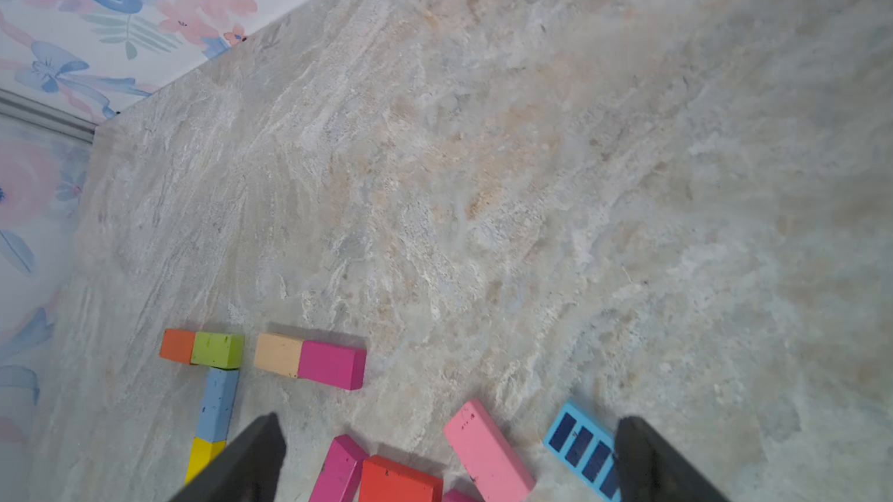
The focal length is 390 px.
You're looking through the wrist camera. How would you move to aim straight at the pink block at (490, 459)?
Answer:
21 mm right, then 157 mm down.
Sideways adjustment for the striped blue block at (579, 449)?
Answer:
73 mm right.
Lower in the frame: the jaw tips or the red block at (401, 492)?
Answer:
The red block at (401, 492).
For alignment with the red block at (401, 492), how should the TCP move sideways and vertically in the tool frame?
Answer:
39 mm left, then 198 mm down.
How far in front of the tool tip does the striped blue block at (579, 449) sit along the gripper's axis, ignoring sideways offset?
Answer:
88 mm.
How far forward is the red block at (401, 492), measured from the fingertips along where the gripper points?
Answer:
103 mm.
